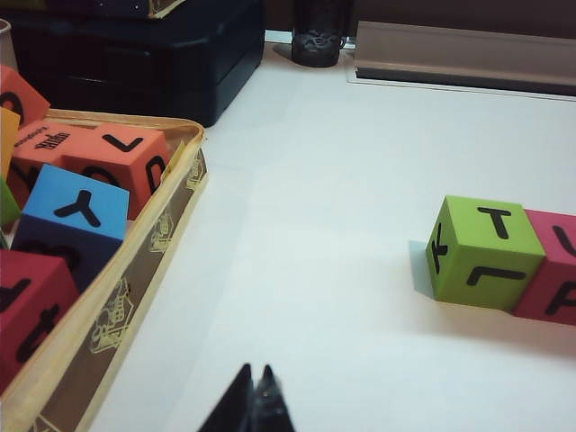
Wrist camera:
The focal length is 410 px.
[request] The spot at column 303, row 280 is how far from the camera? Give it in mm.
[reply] 275 mm
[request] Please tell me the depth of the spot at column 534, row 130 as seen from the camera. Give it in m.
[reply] 0.484 m
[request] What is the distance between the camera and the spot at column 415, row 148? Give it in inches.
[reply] 17.1 in
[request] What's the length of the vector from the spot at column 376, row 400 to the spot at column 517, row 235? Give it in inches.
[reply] 5.1 in
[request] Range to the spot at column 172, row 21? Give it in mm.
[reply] 426 mm
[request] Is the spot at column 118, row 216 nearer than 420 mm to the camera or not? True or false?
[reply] True
